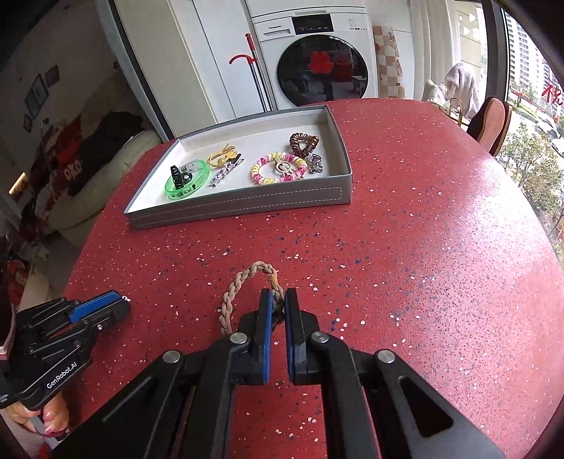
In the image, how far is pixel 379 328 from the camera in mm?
134

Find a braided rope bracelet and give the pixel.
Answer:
[247,282]

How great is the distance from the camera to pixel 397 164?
0.762 feet

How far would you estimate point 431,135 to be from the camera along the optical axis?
0.849 ft

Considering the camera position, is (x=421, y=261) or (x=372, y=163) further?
(x=372, y=163)

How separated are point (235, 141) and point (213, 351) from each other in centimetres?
36.8

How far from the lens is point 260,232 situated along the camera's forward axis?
0.214m

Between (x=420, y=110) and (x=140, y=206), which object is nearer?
(x=140, y=206)

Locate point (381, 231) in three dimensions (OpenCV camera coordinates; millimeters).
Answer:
(96, -9, 182)

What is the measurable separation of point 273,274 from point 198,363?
8.4cm

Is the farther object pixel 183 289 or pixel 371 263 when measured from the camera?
pixel 183 289

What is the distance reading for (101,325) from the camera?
0.410 feet

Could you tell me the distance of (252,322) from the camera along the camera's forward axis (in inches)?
3.41

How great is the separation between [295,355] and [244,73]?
1.322m

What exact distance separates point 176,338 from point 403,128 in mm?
428

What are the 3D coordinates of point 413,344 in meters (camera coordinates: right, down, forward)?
(0.098, 0.073, 0.119)

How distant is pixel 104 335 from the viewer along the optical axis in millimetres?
179

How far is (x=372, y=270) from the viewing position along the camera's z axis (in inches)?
6.41
